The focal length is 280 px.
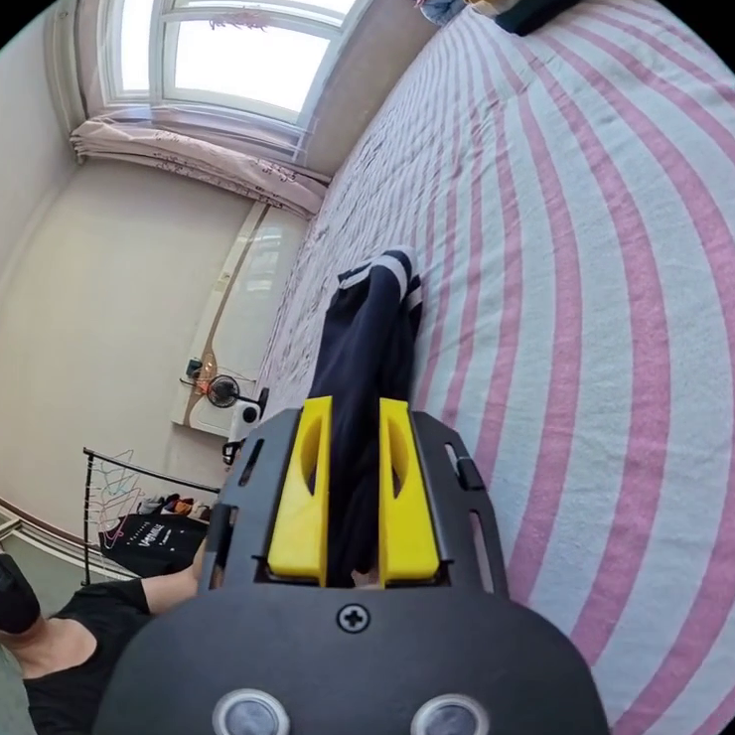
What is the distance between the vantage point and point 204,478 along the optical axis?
1.780 m

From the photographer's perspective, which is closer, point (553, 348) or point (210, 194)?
point (553, 348)

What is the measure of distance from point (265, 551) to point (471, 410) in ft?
0.431

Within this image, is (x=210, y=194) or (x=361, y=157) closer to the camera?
(x=361, y=157)

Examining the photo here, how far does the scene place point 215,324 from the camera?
199.7 centimetres

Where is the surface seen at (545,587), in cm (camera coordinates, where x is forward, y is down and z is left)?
(7.1, 7.9, -6.9)

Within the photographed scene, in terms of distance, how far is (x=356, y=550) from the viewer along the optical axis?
0.571 ft

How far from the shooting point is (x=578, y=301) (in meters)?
0.106

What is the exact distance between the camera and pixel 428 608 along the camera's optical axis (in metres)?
0.040

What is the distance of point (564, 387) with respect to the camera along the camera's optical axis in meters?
0.102

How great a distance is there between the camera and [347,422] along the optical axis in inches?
7.82

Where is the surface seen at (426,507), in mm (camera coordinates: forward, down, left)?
(70, 38, -17)

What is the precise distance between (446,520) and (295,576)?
0.137 feet

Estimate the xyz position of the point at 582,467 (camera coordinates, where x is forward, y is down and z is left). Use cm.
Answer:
(8.2, 3.4, -8.1)

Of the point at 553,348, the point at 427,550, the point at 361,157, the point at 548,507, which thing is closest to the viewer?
the point at 427,550

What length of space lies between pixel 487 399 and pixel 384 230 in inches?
16.01

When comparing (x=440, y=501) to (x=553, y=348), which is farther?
(x=553, y=348)

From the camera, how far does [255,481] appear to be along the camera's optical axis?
0.241ft

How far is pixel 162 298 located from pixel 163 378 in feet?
2.191

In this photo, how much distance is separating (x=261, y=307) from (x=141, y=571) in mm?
1958

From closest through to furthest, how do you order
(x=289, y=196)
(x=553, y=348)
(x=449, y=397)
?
(x=553, y=348), (x=449, y=397), (x=289, y=196)

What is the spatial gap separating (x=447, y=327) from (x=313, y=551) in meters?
0.186

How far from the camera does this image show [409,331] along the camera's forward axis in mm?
250
